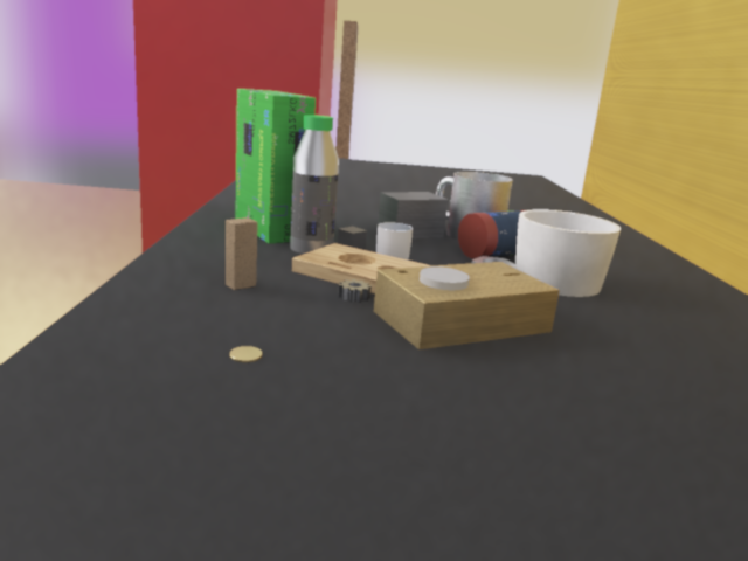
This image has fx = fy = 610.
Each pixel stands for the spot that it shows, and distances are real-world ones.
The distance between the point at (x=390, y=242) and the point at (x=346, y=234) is 6.3 cm.
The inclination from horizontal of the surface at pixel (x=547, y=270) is 84 degrees.
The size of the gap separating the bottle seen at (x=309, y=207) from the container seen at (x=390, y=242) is 4.9 cm.
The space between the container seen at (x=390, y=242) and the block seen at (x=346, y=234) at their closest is 2.6 cm.
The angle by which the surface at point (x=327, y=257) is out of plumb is 89 degrees.
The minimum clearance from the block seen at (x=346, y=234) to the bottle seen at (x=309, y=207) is 0.6 cm.
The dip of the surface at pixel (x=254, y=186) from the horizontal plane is 90 degrees.
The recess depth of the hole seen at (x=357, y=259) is 0.9 cm.
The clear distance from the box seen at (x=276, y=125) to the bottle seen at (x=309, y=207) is 0.5 cm.
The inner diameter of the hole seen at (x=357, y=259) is 3.8 cm.
